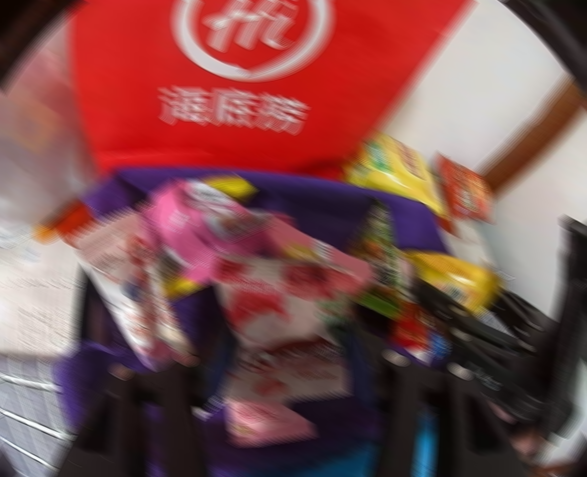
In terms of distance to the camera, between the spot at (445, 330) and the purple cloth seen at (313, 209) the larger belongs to the purple cloth seen at (313, 209).
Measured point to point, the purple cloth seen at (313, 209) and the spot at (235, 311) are 14.3 cm apart.
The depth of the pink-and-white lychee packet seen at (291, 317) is 8.4 cm.
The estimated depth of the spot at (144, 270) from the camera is 8.4 cm.
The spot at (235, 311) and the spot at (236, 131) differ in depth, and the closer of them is the spot at (235, 311).
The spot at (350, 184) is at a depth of 21.1 cm.
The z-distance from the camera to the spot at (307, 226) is 20.2 cm.
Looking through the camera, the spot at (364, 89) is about 12.8 cm away.
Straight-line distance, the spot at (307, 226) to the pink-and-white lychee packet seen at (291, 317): 12.5 cm.
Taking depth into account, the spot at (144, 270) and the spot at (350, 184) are 18.5 cm apart.
